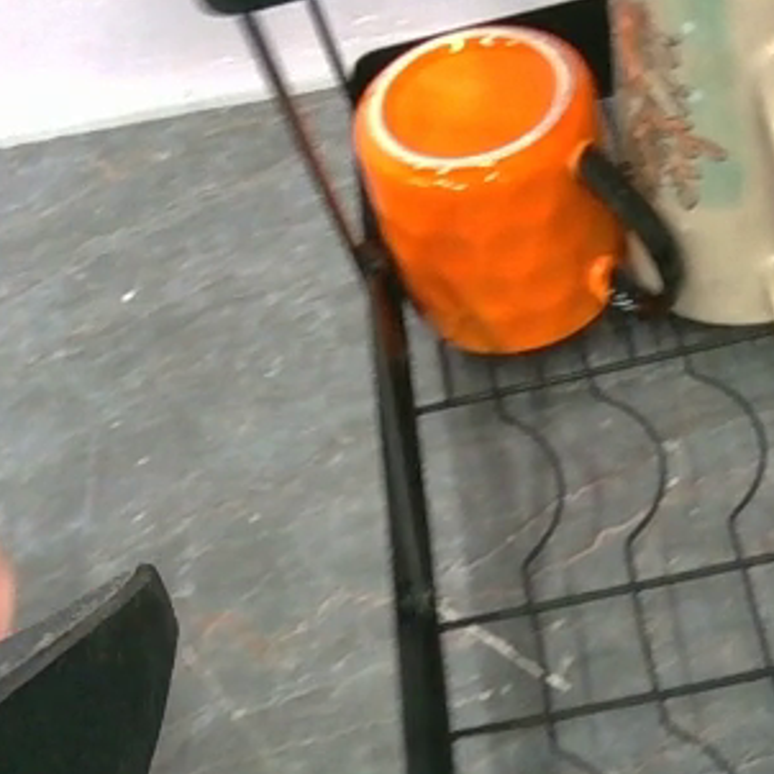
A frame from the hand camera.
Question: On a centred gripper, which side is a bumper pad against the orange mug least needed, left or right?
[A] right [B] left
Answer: B

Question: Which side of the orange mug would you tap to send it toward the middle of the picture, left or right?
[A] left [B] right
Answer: B

